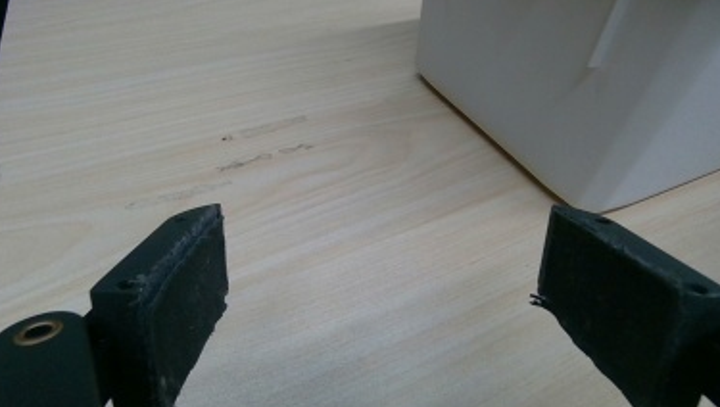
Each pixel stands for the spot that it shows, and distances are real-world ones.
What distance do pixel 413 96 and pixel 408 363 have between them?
0.593 ft

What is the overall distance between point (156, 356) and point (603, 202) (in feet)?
0.68

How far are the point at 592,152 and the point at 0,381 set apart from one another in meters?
0.21

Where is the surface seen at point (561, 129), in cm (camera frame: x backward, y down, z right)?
(-20.3, -3.6, 9.7)

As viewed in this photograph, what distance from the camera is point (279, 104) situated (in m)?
0.27

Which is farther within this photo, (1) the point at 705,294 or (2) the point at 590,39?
(2) the point at 590,39

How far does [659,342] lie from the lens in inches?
2.82

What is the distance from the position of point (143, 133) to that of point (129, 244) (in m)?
0.08

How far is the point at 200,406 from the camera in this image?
0.462 feet

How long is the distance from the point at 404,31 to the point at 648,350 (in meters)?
0.32

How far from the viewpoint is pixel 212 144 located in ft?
0.77

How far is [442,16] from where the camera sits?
0.827ft

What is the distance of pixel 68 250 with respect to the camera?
0.592 feet

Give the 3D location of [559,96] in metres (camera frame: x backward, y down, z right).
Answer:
(-0.199, -0.051, 0.094)

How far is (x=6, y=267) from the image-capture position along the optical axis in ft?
0.56

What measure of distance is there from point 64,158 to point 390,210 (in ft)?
0.59

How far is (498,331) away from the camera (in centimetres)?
16.7

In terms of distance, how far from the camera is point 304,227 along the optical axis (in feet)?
0.65

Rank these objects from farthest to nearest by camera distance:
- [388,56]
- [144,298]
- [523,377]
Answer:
1. [388,56]
2. [523,377]
3. [144,298]

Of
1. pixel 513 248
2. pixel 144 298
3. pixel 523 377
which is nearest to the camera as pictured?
pixel 144 298

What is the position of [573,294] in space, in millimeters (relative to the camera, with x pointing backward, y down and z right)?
(-92, 20, 46)

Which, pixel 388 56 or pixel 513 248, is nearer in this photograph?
pixel 513 248

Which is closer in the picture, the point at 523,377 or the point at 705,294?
the point at 705,294
